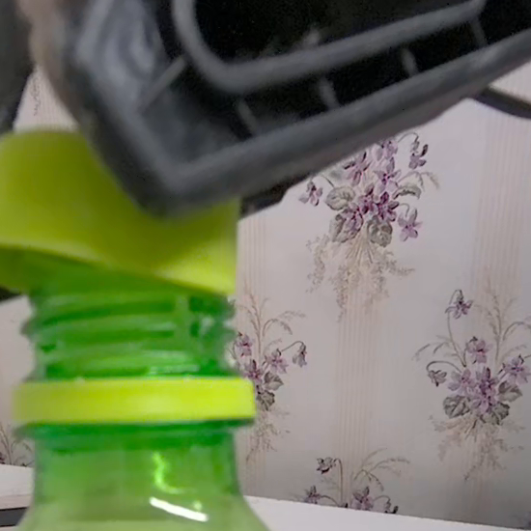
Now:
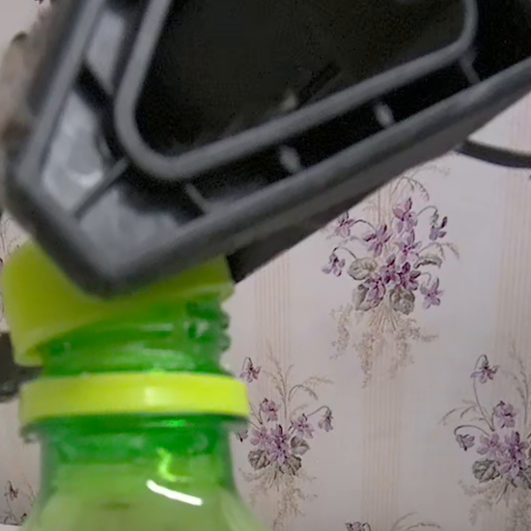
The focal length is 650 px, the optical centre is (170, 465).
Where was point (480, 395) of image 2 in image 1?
[453, 330]
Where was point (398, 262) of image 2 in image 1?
[376, 191]
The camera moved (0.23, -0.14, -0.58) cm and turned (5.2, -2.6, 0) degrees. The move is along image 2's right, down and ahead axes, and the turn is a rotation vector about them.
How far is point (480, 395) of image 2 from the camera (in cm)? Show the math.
Match in image 1: (453, 330)
Lens distortion: small, but non-square pixels can throw off triangulation
Depth ≈ 64.2 cm
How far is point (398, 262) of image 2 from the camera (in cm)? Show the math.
Match in image 1: (376, 191)
Lens distortion: small, but non-square pixels can throw off triangulation
Depth ≈ 63.8 cm
